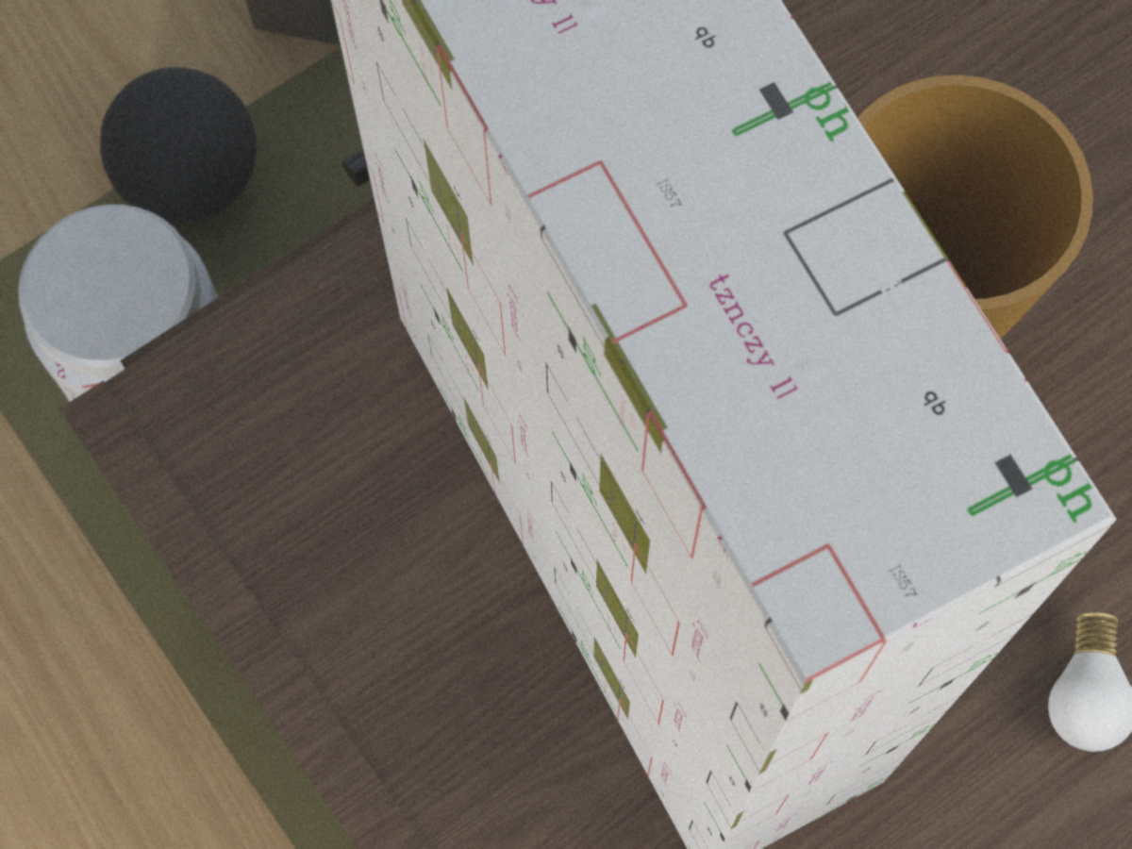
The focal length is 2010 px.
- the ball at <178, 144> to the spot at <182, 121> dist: 1 cm
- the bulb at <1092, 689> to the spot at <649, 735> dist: 13 cm
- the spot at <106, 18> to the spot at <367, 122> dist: 46 cm
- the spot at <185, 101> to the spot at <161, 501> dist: 27 cm
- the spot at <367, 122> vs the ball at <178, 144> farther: the ball at <178, 144>
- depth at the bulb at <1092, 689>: 56 cm
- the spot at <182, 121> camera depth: 82 cm
